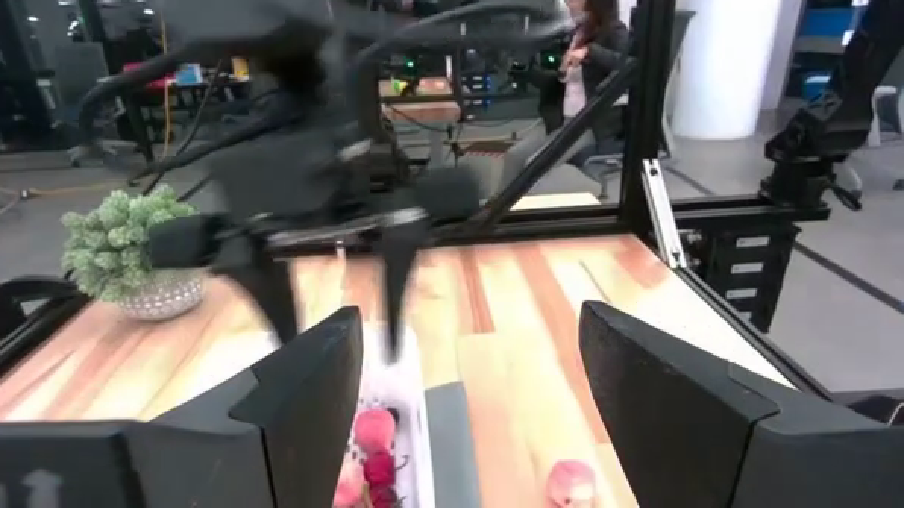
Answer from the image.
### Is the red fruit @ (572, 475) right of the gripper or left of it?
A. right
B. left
A.

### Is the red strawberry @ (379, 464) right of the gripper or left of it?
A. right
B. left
B.

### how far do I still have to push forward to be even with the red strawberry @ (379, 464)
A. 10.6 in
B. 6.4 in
B.

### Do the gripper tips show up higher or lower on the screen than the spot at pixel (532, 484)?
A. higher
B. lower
A.

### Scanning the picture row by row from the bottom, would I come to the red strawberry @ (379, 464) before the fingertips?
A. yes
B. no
A.

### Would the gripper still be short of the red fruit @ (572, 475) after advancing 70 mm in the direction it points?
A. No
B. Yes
B.

